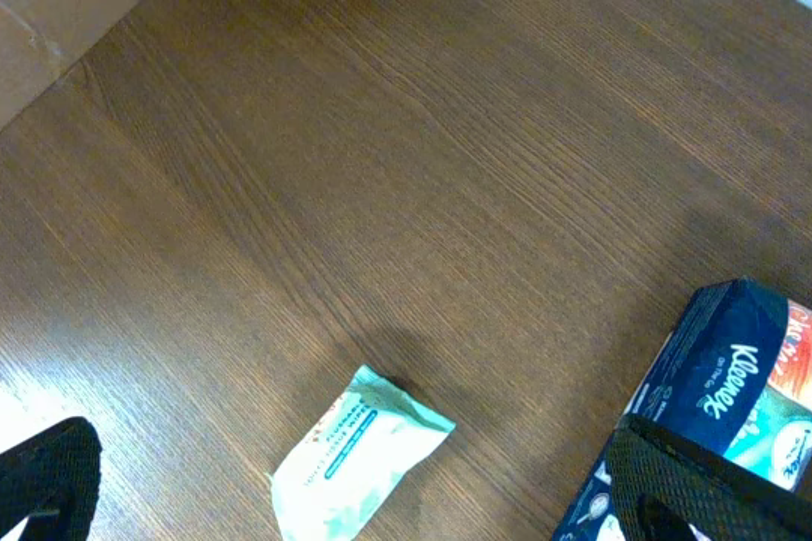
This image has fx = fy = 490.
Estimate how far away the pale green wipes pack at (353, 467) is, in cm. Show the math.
Physical span ≈ 6.1 cm
Edge pixels: (309, 431), (386, 495)
Span in the image = √((386 − 309)² + (495 − 431)²) = 100 px
Distance from the camera = focal length × physical span / span in the image = 490 × 6.1 / 100 = 29.9 cm
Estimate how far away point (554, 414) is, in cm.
32.2
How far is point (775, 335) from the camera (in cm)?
26.3
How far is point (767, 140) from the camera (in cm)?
34.3
